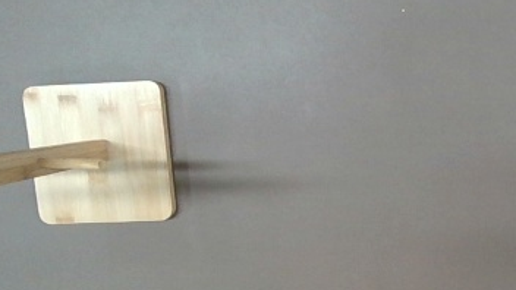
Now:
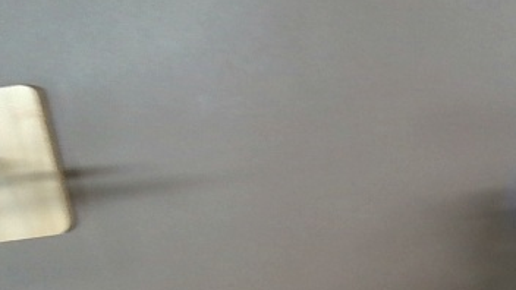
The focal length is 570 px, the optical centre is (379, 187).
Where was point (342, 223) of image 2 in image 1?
[425, 237]
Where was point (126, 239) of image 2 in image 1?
[222, 232]
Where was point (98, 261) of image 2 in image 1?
[193, 250]
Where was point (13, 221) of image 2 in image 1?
[124, 204]
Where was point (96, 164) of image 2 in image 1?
[204, 159]
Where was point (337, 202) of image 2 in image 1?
[423, 217]
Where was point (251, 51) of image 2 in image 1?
[359, 68]
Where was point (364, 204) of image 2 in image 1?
[447, 221]
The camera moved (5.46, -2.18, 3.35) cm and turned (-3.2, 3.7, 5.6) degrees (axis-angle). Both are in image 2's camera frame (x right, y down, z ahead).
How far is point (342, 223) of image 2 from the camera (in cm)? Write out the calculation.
In image 1: (425, 237)
Lens distortion: small
Corrected for the turn = (425, 237) rotated by (3.2, -3.7, -5.6) degrees = (391, 202)
Shift in x = 391 - 342 = 49 px
Pixels from centre = 391 - 379 = 12 px
Depth = (focal length · move right - pixels from centre · move ahead) / shift = (570 · 5.46 - 12 · 3.35) / 49 = (3112.2 - 40.2) / 49 = 3072 / 49 = 62.7 cm
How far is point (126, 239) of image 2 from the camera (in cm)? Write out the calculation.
In image 1: (222, 232)
Lens distortion: small
Corrected for the turn = (222, 232) rotated by (3.2, -3.7, -5.6) degrees = (186, 218)
Shift in x = 186 - 126 = 60 px
Pixels from centre = 186 - 379 = -193 px
Depth = (focal length · move right - pixels from centre · move ahead) / shift = (570 · 5.46 - (-193) · 3.35) / 60 = (3112.2 - (-646.55)) / 60 = 3758.75 / 60 = 62.6 cm
